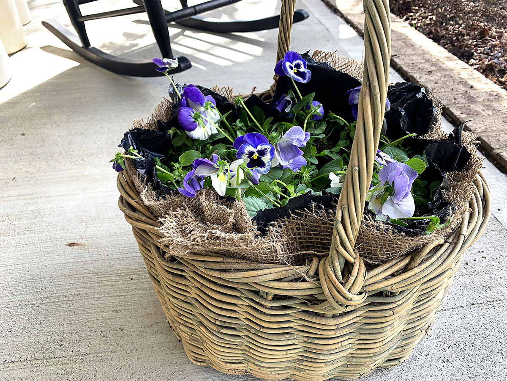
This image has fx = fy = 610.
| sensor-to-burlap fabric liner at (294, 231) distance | 23.3 inches |
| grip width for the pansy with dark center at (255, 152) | 1.8 inches |
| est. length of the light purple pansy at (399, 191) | 2.1 inches |
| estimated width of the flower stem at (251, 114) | 0.1 inches |
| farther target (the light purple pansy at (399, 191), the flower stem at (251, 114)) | The flower stem |
